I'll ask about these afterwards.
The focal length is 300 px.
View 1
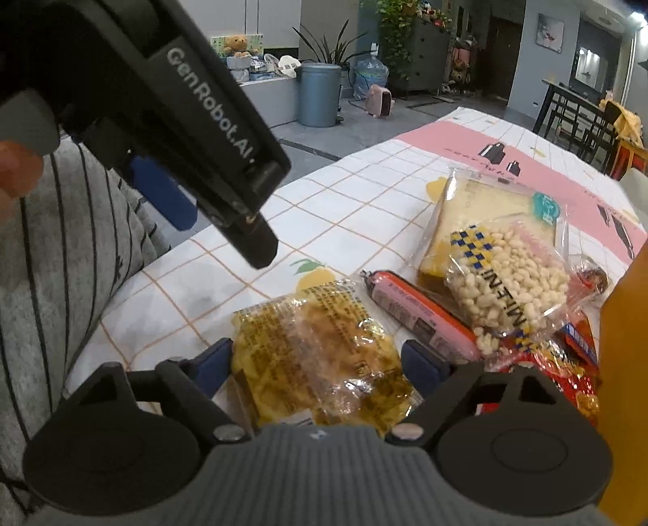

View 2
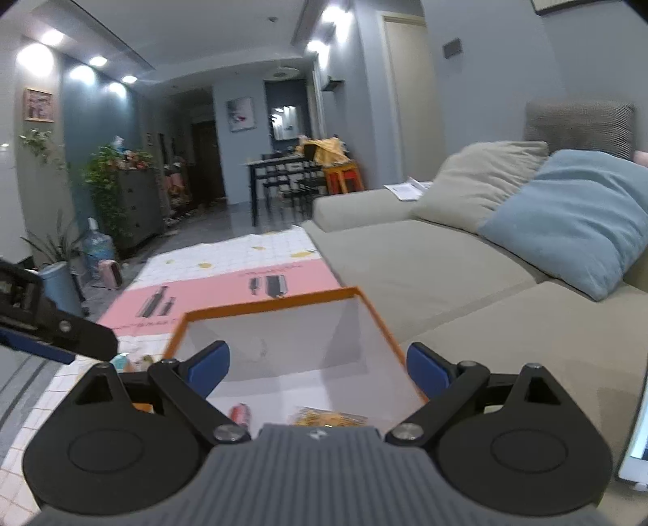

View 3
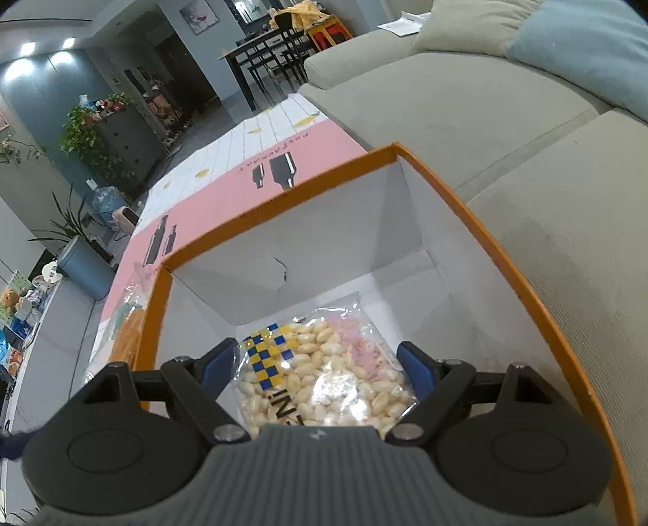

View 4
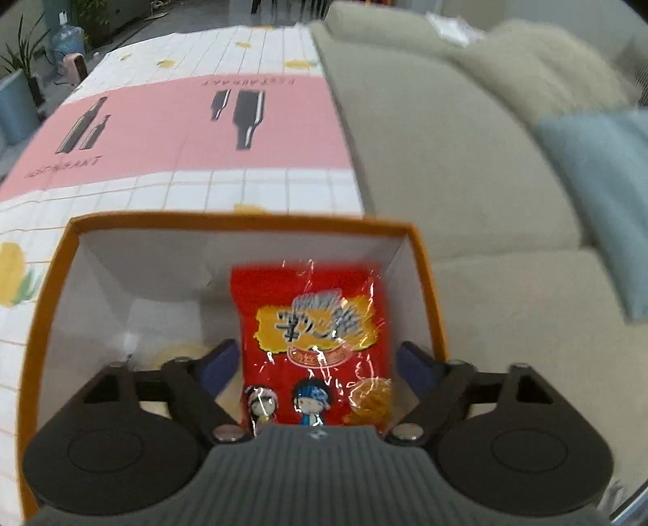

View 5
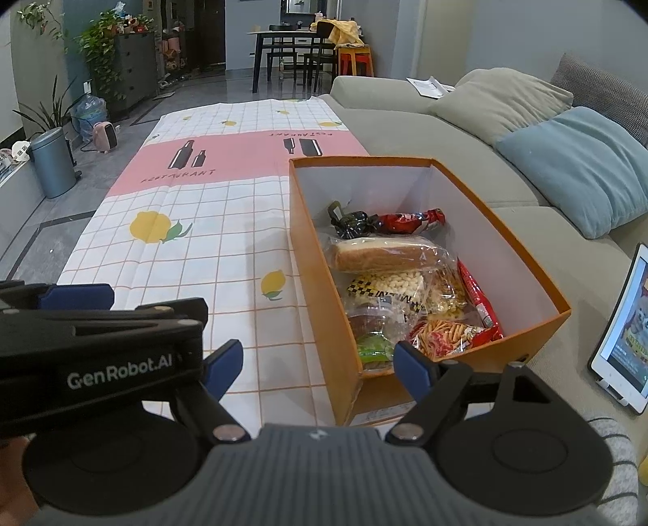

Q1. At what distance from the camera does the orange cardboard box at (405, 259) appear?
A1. 31.3 cm

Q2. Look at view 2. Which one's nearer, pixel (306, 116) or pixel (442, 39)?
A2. pixel (442, 39)

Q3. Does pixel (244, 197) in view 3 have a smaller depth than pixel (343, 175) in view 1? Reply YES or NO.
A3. NO

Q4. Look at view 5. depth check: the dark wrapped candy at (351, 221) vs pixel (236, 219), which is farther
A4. pixel (236, 219)

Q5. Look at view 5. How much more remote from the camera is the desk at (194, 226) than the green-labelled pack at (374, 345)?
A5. 17.1 cm

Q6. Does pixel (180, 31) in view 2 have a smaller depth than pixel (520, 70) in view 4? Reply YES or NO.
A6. NO

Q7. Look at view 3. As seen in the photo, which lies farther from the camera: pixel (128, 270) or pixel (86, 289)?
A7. pixel (86, 289)

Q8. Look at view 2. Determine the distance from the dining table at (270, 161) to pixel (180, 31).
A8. 208.1 cm

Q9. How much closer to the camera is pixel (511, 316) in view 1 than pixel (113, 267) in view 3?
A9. 153.4 cm

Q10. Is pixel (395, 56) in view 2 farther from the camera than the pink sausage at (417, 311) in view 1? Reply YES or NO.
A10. YES

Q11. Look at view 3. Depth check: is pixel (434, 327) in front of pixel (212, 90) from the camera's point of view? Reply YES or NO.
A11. YES

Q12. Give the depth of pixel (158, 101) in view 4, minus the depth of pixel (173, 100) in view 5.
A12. -237.2 cm

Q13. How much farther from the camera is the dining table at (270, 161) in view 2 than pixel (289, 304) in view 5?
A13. 294.3 cm

